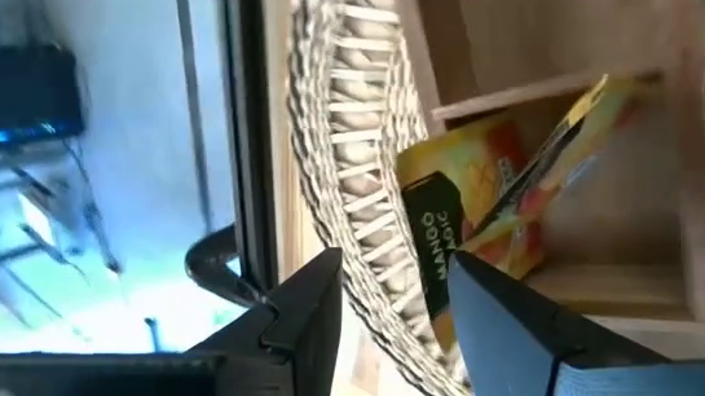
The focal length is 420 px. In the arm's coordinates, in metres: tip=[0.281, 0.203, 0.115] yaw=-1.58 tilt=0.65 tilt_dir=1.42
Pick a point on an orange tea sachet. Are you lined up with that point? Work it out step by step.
Orange tea sachet: at (516, 184)
Where the gripper would land if it went straight down: (447, 244)
Offset right in the image: about 0.015 m
Offset up in the image: about 0.018 m
Image right, in the arm's axes = (cos(yaw), sin(yaw)) = (cos(-1.58), sin(-1.58)) = (-0.009, -1.000)
Image up, in the arm's axes = (-sin(yaw), cos(yaw)) = (1.000, -0.009)
Move = offset right * image right + offset up * image up = 0.015 * (-0.009, -1.000) + 0.018 * (1.000, -0.009) = (0.018, -0.015) m
New position = tip + move = (0.281, 0.203) + (0.018, -0.015) = (0.299, 0.188) m
Length of the move = sqrt(0.018^2 + (-0.015)^2) = 0.023 m
Lined up (within 0.02 m)? 0.023 >= 0.02, so no
